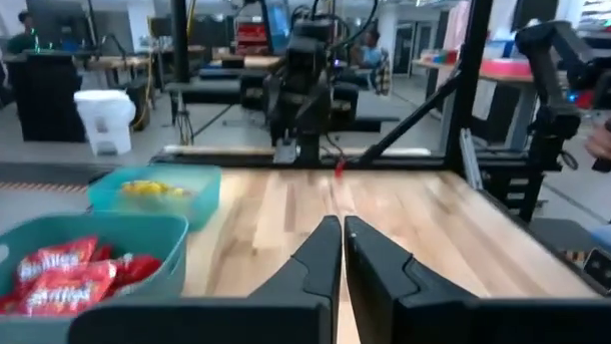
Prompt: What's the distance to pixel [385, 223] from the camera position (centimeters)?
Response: 55.9 cm

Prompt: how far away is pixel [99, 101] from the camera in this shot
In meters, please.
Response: 3.283 m

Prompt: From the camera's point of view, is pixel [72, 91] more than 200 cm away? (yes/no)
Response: Yes

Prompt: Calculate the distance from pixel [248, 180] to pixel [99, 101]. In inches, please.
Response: 129.5 in

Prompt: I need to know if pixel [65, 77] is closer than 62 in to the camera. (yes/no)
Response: No

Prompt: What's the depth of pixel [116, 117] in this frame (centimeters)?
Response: 338.2 cm

